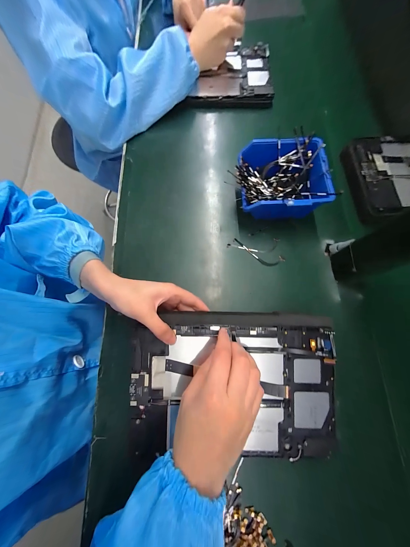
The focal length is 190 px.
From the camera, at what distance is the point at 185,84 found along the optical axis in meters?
0.379

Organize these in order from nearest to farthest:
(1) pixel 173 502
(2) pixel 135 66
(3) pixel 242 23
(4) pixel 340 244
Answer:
1. (1) pixel 173 502
2. (4) pixel 340 244
3. (2) pixel 135 66
4. (3) pixel 242 23

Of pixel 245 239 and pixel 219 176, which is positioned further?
pixel 219 176

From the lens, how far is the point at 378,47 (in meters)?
0.711

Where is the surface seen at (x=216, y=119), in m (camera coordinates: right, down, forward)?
(0.024, -0.304, 0.399)

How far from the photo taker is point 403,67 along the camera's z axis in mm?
688

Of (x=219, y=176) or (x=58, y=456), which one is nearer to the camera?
(x=58, y=456)

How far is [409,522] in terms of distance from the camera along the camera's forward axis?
0.269m

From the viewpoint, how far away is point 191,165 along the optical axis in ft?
1.228

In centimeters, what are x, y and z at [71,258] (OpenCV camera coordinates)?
(-16.9, -1.8, 24.5)

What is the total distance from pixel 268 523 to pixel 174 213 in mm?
436

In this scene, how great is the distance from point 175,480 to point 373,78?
49.25 inches

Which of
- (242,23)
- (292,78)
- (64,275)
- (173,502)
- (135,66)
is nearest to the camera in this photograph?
(173,502)

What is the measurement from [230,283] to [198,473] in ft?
0.709

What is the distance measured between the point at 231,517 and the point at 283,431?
0.385 feet

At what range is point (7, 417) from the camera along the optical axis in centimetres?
16.3

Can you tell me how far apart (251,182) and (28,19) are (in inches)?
17.48

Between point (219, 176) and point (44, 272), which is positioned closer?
point (44, 272)

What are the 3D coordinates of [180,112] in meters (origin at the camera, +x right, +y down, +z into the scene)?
(-0.048, -0.320, 0.401)

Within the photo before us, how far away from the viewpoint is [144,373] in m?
0.224

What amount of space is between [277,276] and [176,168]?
0.895 ft

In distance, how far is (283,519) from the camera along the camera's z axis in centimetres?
21.3

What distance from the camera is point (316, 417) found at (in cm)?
22.0
